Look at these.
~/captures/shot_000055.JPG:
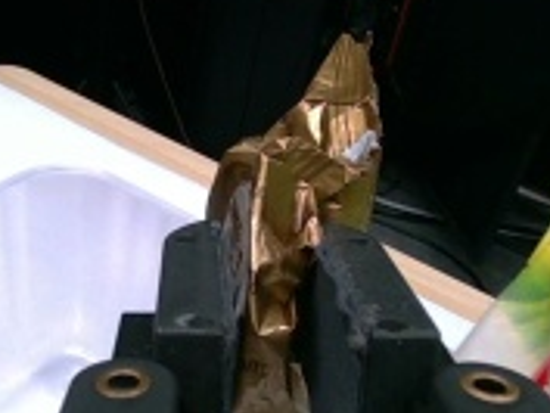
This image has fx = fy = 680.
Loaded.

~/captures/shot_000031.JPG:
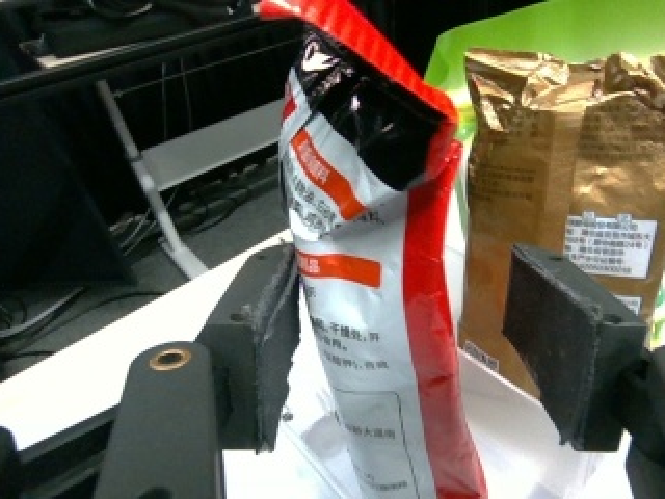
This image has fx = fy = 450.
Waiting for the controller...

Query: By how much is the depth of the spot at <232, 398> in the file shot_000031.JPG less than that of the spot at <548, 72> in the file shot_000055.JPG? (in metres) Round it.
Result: 1.21 metres
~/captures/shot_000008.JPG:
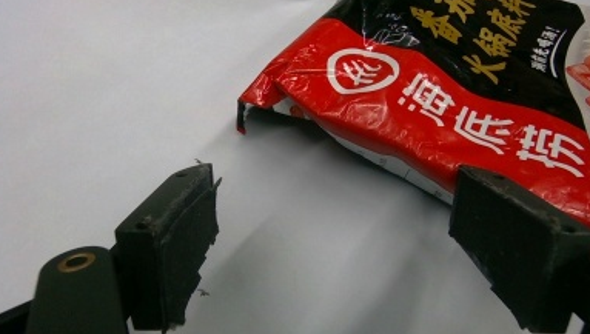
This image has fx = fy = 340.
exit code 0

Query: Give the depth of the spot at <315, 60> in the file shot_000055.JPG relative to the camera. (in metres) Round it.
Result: ~1.34 metres
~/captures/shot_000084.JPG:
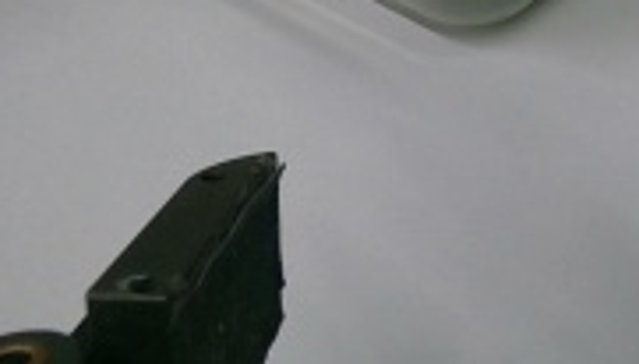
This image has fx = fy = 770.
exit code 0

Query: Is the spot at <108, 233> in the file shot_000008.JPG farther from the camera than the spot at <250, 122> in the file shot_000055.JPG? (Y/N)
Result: N
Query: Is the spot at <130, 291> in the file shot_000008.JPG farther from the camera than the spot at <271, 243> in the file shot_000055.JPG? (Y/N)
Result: N
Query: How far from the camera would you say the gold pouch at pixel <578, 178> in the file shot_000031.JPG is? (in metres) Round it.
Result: ~0.17 metres
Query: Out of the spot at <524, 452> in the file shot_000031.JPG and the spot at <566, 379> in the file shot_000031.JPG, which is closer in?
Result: The spot at <566, 379> in the file shot_000031.JPG
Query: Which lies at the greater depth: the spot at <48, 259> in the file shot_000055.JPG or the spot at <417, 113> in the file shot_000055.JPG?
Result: The spot at <417, 113> in the file shot_000055.JPG
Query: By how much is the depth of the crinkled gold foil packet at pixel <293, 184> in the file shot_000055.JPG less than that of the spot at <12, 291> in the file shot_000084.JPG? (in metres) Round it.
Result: 0.09 metres
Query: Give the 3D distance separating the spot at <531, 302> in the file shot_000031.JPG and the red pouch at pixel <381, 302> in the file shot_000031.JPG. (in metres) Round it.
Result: ~0.04 metres
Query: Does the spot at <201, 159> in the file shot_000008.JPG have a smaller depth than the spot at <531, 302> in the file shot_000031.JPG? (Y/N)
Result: N
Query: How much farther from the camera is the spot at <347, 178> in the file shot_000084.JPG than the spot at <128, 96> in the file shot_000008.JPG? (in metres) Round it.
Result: 0.03 metres
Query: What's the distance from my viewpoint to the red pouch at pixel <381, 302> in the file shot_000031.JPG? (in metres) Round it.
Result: ~0.08 metres
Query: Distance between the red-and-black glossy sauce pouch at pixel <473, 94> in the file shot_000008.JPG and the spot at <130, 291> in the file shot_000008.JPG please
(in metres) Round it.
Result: ~0.12 metres
